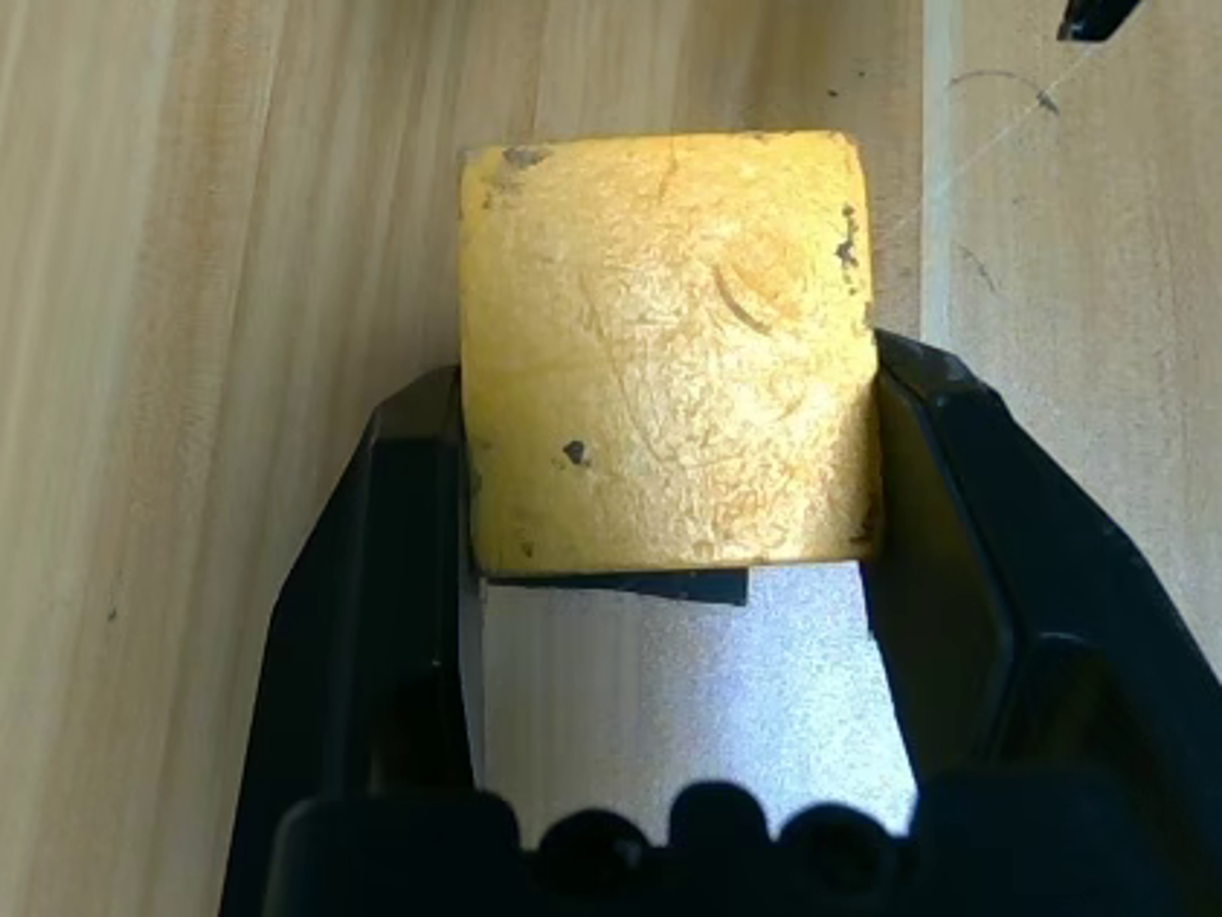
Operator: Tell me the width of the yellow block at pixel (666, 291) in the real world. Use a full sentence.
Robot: A grasp on the yellow block at pixel (666, 291) requires a jaw opening of about 1.5 inches.
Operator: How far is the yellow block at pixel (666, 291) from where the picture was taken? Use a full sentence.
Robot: Measured from the camera, the yellow block at pixel (666, 291) is 4.3 inches away.
